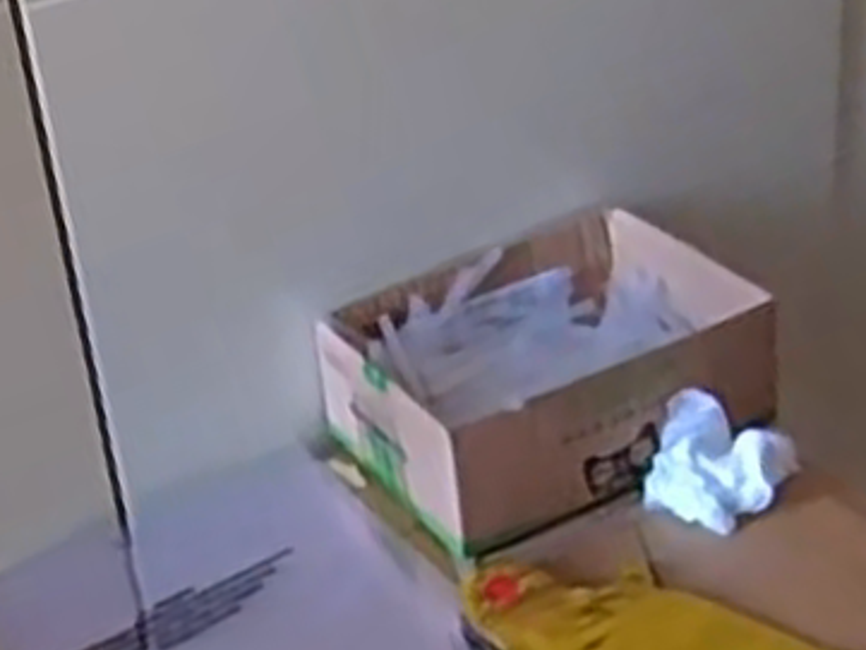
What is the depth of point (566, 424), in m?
0.720
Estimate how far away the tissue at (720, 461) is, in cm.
70.1
